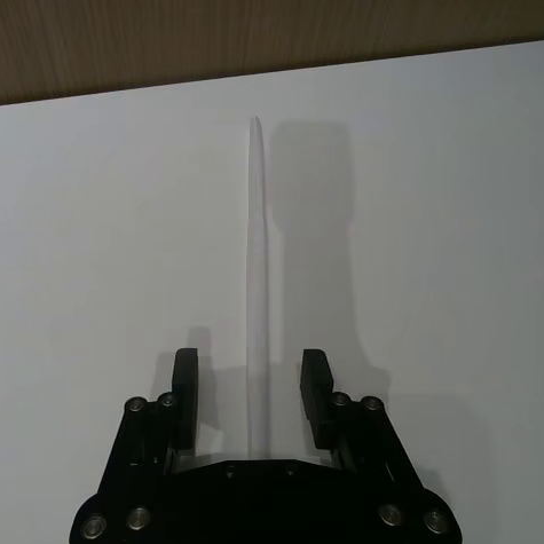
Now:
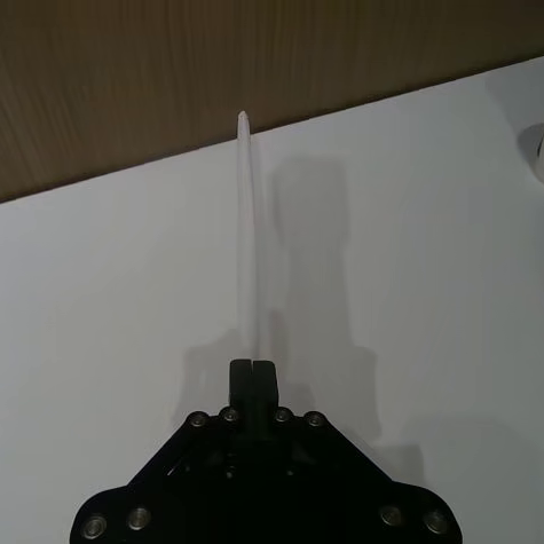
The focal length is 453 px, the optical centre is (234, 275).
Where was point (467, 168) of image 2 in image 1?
[527, 137]
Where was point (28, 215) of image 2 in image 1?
[47, 121]
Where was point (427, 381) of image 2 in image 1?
[473, 351]
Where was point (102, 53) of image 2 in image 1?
out of view
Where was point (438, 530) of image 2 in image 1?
on the gripper
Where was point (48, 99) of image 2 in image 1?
out of view
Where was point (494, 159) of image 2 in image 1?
out of view
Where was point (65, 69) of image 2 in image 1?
out of view
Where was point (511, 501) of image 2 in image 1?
out of view
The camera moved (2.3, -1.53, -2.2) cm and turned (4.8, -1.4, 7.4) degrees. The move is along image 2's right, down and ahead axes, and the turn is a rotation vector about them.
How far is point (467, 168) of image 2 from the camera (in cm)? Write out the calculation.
In image 1: (527, 137)
Lens distortion: small
With the camera's turn undone = (527, 137) rotated by (-4.8, 1.4, -7.4) degrees = (518, 139)
Shift in x = 518 - 467 = 51 px
Pixels from centre = 518 - 234 = 284 px
Depth = (focal length × move right - pixels from centre × move ahead) / shift = (453 × 2.3 - 284 × (-2.2)) / 51 = (1041.9 - (-624.8)) / 51 = 1666.7 / 51 = 32.7 cm
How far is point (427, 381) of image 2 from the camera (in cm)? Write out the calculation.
In image 1: (473, 351)
Lens distortion: small
With the camera's turn undone = (473, 351) rotated by (-4.8, 1.4, -7.4) degrees = (502, 359)
Shift in x = 502 - 427 = 75 px
Pixels from centre = 502 - 234 = 268 px
Depth = (focal length × move right - pixels from centre × move ahead) / shift = (453 × 2.3 - 268 × (-2.2)) / 75 = (1041.9 - (-589.6)) / 75 = 1631.5 / 75 = 21.8 cm
